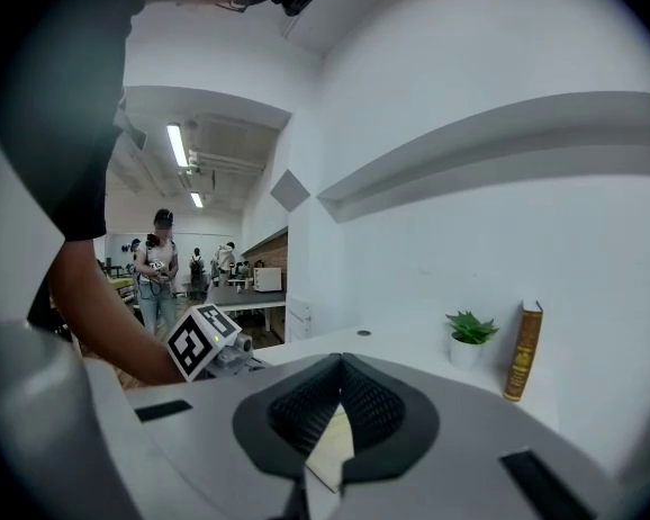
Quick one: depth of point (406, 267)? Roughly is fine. 64 centimetres
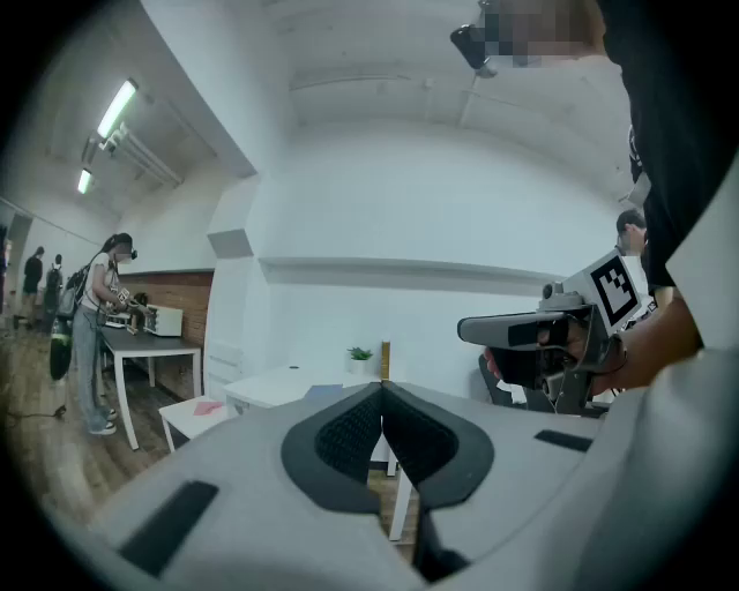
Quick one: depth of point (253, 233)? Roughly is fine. 103 centimetres
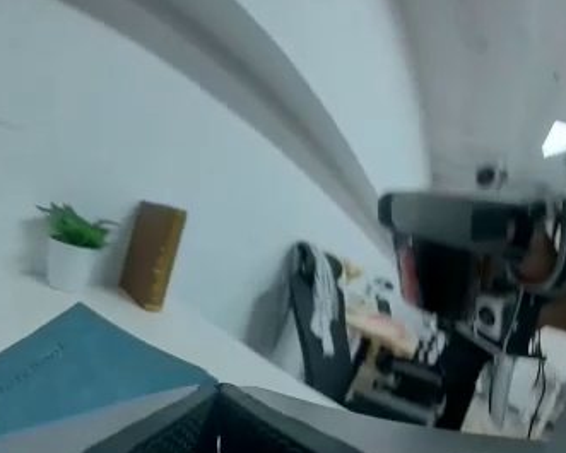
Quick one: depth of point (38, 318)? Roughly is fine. 25 centimetres
